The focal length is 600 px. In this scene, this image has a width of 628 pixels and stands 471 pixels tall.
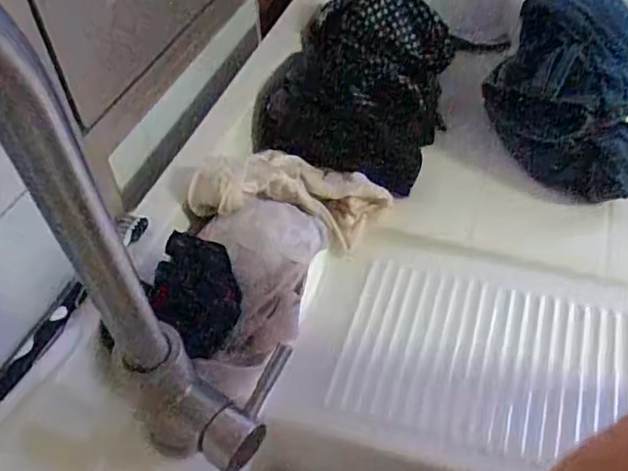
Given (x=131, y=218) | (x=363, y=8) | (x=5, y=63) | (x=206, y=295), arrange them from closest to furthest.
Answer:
(x=5, y=63)
(x=206, y=295)
(x=131, y=218)
(x=363, y=8)

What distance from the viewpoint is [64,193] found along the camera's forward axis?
0.265 metres

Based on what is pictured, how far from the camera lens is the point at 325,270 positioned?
23.05 inches

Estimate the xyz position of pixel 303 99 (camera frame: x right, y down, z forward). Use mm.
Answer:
(-12, -156, 699)

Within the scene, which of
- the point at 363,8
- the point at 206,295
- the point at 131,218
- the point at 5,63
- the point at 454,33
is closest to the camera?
the point at 5,63

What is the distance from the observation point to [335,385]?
51.8 centimetres

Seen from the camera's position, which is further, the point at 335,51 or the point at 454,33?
the point at 454,33

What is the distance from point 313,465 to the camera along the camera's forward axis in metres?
0.494

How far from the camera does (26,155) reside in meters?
0.244

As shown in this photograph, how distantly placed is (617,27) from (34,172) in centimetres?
62.9

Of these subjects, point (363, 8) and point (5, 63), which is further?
point (363, 8)

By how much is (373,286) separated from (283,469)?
0.189 m

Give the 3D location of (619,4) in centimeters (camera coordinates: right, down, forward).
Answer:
(33.9, -25.7, 67.2)

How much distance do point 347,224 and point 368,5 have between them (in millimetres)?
273

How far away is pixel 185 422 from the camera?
0.402 meters

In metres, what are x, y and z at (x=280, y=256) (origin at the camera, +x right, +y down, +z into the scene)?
(-0.029, 0.019, 0.525)

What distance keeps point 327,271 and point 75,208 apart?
0.337m

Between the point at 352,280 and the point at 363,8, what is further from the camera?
the point at 363,8

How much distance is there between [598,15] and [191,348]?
1.800 ft

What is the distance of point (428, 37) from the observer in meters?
0.751

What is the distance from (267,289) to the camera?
0.518 meters

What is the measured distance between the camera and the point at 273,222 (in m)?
0.543

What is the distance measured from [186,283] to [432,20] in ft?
1.563
